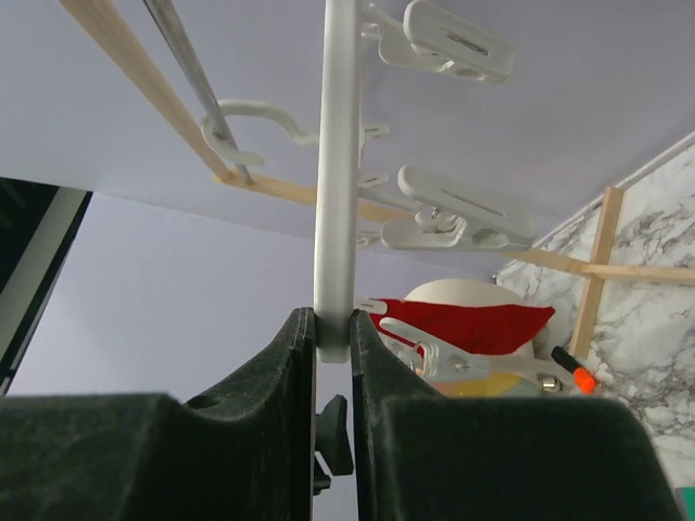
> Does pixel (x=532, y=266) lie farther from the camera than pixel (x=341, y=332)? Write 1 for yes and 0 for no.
1
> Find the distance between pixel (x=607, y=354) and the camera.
24.3 in
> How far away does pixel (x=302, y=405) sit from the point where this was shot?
3.6 in
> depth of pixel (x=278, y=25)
19.1 in
